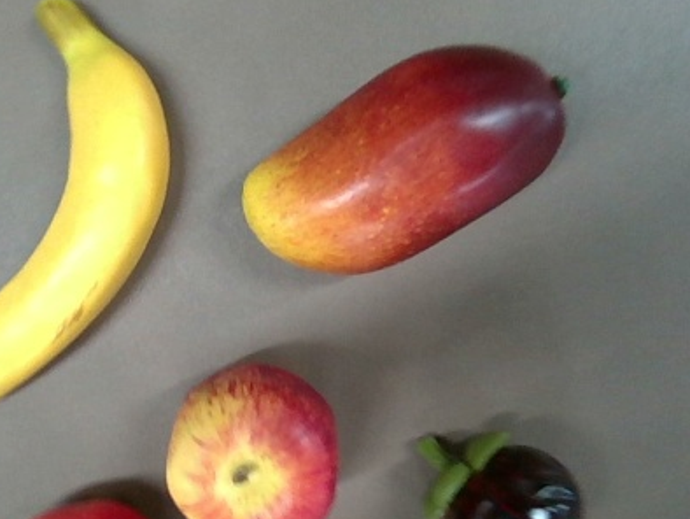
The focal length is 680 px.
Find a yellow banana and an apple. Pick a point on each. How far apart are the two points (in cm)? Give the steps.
Yellow banana: at (90, 249), depth ~ 26.6 cm
Apple: at (254, 439), depth ~ 25.4 cm
Offset across the image ~ 9.7 cm
Depth offset = 26.6 - 25.4 = 1.2 cm
Distance = sqrt(offset across the image**2 + depth offset**2) = sqrt(9.7**2 + 1.2**2) = 9.8 cm
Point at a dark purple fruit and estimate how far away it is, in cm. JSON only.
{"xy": [510, 504], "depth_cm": 26.8}
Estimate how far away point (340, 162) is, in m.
0.238
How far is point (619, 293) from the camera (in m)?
0.292
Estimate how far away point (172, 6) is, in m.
0.278
